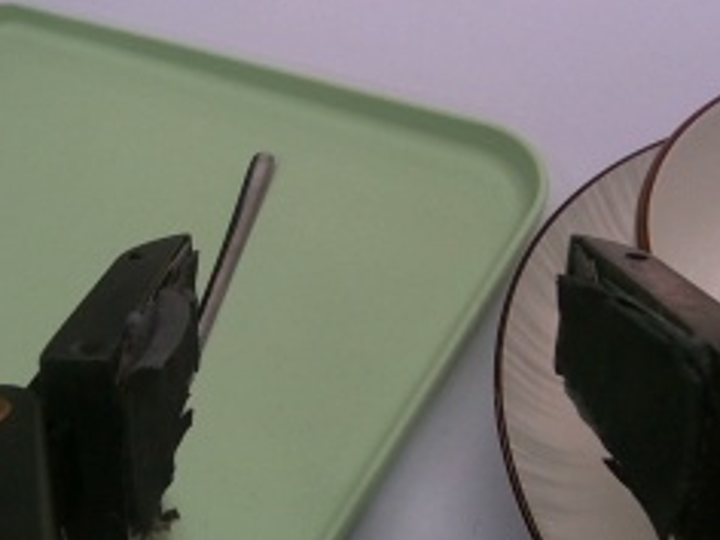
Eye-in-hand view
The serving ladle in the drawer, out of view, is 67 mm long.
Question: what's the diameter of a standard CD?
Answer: 120 mm

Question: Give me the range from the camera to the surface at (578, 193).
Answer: 7.6 in

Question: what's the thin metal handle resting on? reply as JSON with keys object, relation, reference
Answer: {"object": "thin metal handle", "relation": "on", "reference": "green tray"}

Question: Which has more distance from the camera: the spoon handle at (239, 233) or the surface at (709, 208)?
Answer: The spoon handle at (239, 233)

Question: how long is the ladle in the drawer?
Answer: 67 mm

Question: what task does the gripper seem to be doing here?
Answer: Probably handling tableware

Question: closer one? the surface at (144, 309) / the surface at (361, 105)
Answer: The surface at (144, 309)

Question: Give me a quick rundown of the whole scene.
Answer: A green tray with a thin metal utensil handle on it sits on a pale surface. To the right is a light dish with a dark brown rim and another brown-rimmed piece of dishware overlapping it. Two worn black gripper fingers come in from the lower left and right.

